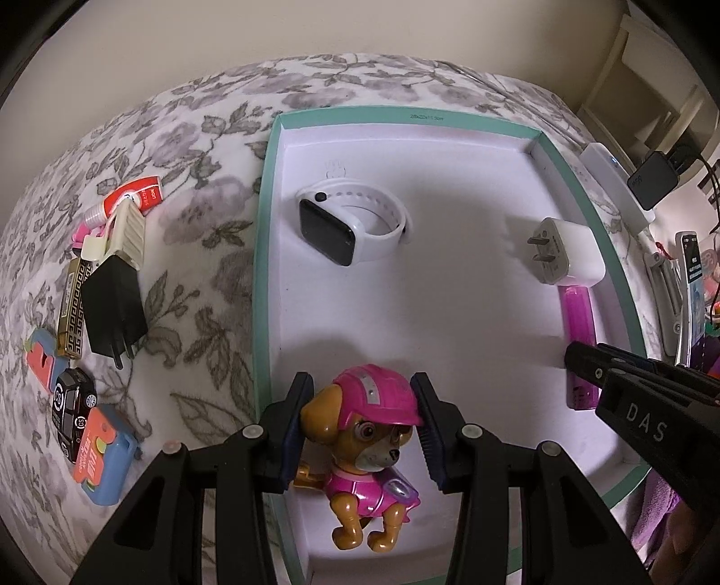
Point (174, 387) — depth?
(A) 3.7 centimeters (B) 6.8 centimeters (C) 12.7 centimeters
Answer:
C
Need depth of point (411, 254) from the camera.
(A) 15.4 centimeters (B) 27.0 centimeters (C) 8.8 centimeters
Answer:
A
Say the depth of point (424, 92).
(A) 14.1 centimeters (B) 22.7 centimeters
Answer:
B
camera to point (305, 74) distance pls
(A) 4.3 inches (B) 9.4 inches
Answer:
B
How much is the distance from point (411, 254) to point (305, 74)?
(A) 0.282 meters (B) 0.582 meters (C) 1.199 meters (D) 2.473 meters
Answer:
A
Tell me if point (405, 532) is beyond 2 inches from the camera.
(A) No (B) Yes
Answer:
B
